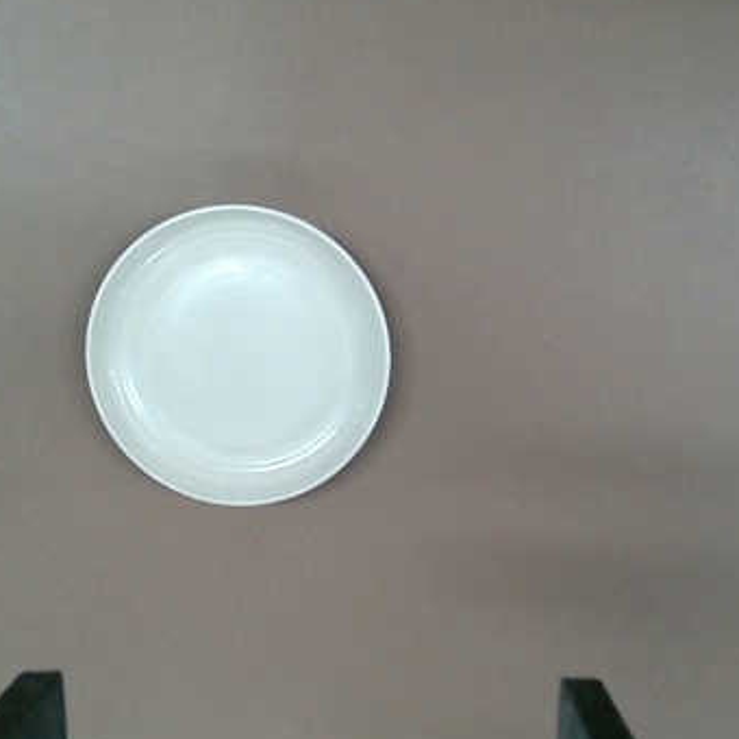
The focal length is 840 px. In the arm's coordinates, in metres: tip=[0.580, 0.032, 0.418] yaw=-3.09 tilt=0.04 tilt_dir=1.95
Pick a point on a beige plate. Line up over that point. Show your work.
Beige plate: pixel (235, 355)
Where the gripper would land: (344, 383)
Error right in the picture ≈ -0.072 m
Error up in the picture ≈ 0.020 m
Picture right, in the arm's axes = (cos(yaw), sin(yaw)) = (cos(-3.09), sin(-3.09)) = (-0.999, -0.052)
Picture up, in the arm's axes = (-sin(yaw), cos(yaw)) = (0.052, -0.999)
Move = error right * picture right + error up * picture up = -0.072 * (-0.999, -0.052) + 0.020 * (0.052, -0.999) = (0.073, -0.016) m
Target = tip + move = (0.580, 0.032) + (0.073, -0.016) = (0.653, 0.016) m
Distance to move = sqrt(0.073^2 + (-0.016)^2) = 0.075 m
Lined up before the move (within 0.02 m)? 0.075 >= 0.02, so no
